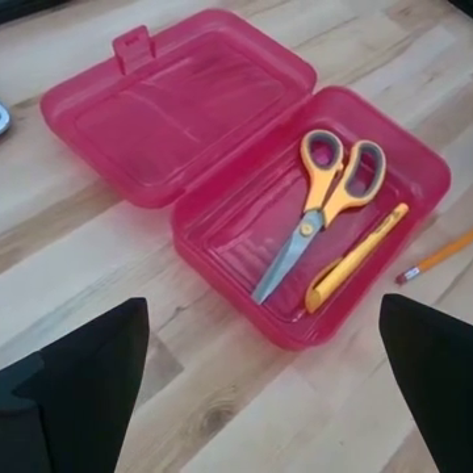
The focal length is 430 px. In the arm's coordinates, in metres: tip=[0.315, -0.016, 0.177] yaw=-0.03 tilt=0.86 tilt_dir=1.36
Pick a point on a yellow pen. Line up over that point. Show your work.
Yellow pen: at (358, 254)
Where the gripper would land: (181, 408)
Offset right in the image ≈ 0.132 m
Offset up in the image ≈ 0.114 m
Image right, in the arm's axes = (cos(yaw), sin(yaw)) = (cos(-0.03), sin(-0.03)) = (1.000, -0.030)
Image up, in the arm's axes = (-sin(yaw), cos(yaw)) = (0.030, 1.000)
Move = offset right * image right + offset up * image up = 0.132 * (1.000, -0.030) + 0.114 * (0.030, 1.000) = (0.135, 0.110) m
Goal = tip + move = (0.315, -0.016) + (0.135, 0.110) = (0.450, 0.094) m
Length of the move = sqrt(0.135^2 + 0.110^2) = 0.174 m
Already lined up (within 0.02 m)? 0.174 >= 0.02, so no
